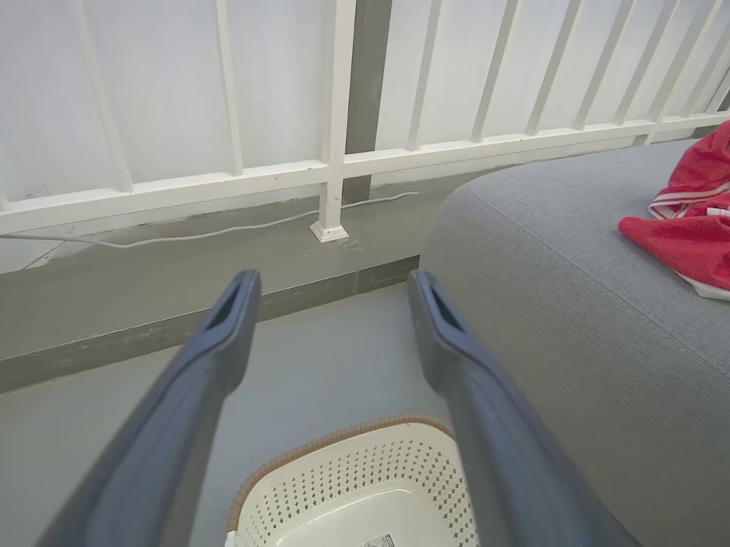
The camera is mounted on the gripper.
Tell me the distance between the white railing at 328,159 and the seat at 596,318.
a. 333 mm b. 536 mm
b

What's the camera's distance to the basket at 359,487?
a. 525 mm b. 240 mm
a

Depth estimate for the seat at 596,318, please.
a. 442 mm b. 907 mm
a

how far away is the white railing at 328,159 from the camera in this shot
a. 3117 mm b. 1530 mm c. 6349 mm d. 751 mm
d

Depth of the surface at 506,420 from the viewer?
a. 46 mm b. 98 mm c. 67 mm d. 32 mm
c

